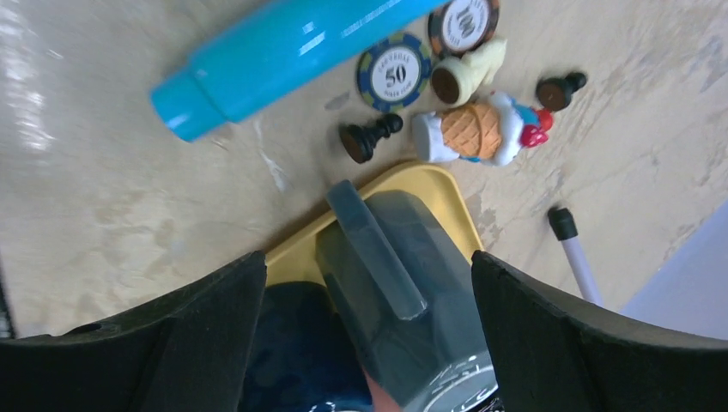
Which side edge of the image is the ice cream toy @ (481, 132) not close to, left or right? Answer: Left
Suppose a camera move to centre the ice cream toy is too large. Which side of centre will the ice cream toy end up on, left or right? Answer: Left
